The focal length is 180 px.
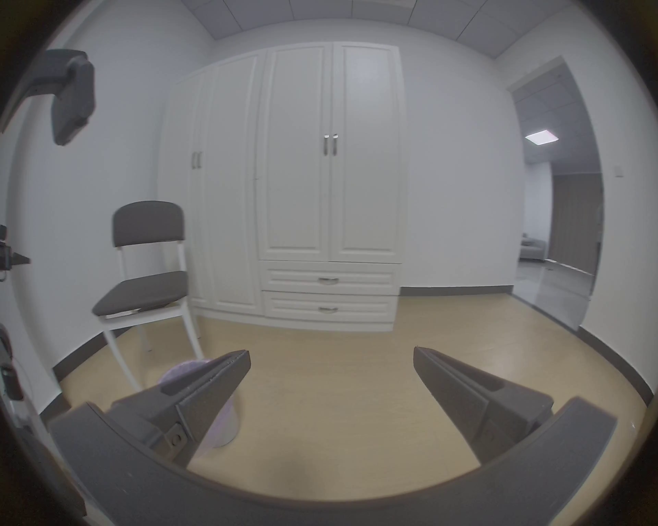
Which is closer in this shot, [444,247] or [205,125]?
[205,125]

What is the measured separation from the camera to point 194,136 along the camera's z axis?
775mm

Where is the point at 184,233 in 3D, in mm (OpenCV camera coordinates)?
(-744, -155, 751)

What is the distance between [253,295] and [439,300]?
5.082 ft

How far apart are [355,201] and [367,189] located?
84mm

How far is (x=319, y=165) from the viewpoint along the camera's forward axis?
2.677 feet

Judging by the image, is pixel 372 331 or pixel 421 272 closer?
pixel 372 331

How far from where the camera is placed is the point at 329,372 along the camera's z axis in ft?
2.44

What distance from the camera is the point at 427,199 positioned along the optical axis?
1.31 metres

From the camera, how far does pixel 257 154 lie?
31.88 inches

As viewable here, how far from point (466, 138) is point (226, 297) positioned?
233.3 centimetres

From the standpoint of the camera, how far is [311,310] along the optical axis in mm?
1023

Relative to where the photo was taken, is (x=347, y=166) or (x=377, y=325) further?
(x=377, y=325)

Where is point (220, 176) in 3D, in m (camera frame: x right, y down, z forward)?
(-0.607, -0.489, 0.845)

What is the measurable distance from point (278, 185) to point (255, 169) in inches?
6.42

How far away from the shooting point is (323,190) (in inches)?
33.44

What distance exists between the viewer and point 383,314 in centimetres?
100.1

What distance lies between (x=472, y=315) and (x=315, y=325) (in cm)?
124.8

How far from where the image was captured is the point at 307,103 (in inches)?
28.56

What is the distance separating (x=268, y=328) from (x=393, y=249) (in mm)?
894

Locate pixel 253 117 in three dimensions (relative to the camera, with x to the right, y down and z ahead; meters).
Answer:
(-0.411, -0.796, 0.752)
